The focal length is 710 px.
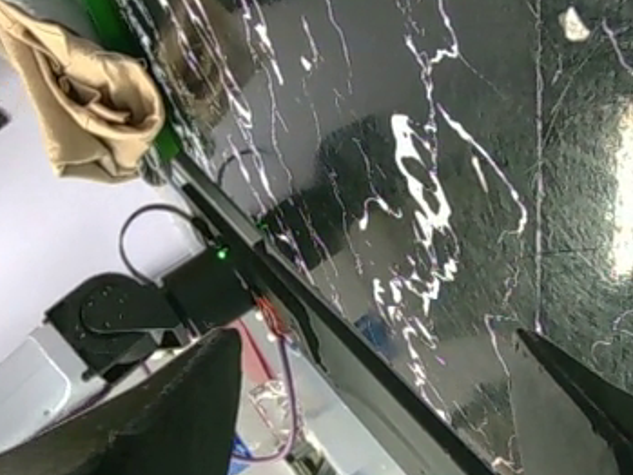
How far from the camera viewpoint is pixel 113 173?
1.883 ft

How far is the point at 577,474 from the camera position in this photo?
91mm

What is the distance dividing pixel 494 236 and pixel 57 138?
1.350 feet

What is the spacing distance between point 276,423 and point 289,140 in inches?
24.57

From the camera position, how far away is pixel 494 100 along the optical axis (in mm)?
166

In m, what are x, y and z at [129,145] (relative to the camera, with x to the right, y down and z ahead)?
(-0.139, -0.069, 0.549)

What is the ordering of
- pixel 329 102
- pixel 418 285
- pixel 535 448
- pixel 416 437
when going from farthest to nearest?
pixel 416 437 → pixel 418 285 → pixel 329 102 → pixel 535 448

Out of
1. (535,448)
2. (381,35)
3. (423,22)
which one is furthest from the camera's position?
(381,35)

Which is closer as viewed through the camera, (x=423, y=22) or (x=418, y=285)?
(x=423, y=22)

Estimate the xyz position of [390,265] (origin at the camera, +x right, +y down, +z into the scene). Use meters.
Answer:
(0.032, 0.012, 0.298)

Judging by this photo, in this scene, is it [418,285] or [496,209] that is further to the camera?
[418,285]

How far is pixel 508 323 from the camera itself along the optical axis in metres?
0.23

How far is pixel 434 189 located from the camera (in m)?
0.22

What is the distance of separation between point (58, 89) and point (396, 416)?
12.74 inches

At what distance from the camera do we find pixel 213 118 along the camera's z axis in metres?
0.43

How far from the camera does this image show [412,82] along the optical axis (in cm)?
19.6

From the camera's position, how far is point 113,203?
2.825 ft

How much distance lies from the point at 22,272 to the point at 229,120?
53.8cm

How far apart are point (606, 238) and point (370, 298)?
0.662ft

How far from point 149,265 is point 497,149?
0.79 meters

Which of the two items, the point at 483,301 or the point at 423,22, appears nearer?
the point at 423,22

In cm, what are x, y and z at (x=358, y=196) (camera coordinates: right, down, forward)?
(1.7, -1.6, 28.5)

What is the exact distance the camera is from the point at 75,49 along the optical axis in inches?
18.86
